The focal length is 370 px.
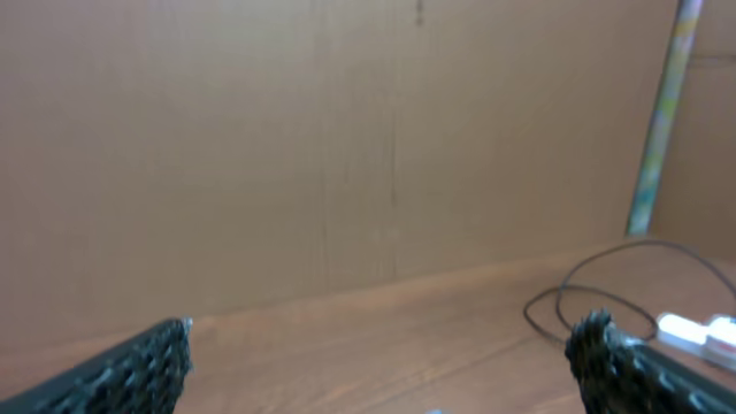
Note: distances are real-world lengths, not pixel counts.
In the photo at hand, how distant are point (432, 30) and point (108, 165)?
0.612 meters

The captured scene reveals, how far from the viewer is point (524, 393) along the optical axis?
1.688ft

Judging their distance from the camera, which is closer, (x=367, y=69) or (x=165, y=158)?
(x=165, y=158)

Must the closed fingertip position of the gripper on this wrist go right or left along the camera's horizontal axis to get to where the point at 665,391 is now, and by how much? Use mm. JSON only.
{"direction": "right", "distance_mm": 54}

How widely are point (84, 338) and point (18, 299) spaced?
116 millimetres

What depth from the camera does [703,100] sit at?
2.857ft

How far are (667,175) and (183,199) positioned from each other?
115.4cm

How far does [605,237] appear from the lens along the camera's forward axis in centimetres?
100.4

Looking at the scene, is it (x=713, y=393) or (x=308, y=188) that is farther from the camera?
(x=308, y=188)

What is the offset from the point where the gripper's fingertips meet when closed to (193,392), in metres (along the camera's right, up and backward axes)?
(-0.248, -0.230, -0.432)

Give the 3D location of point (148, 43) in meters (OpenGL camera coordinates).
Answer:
(-0.339, 0.254, -0.570)

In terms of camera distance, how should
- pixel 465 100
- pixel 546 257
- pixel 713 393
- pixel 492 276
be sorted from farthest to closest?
pixel 546 257
pixel 492 276
pixel 465 100
pixel 713 393

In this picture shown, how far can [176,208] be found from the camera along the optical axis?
2.118 feet

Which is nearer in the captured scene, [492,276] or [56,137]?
[56,137]

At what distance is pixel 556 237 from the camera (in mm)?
944

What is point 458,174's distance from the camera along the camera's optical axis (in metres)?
0.805

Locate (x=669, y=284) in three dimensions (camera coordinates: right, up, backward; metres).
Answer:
(0.638, -0.162, -0.782)

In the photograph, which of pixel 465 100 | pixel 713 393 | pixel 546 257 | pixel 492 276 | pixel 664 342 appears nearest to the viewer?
pixel 713 393

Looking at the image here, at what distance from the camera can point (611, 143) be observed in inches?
36.15

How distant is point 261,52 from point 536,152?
625 mm

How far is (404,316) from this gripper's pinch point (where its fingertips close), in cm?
62.4

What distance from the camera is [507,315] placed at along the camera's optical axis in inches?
27.04

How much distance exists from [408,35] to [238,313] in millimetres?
615

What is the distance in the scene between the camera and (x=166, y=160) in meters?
0.621

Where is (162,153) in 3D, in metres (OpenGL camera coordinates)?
(-0.342, 0.090, -0.616)

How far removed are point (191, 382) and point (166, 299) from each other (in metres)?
0.196

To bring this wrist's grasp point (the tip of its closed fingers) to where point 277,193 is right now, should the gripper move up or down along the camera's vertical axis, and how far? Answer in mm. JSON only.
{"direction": "up", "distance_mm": 60}
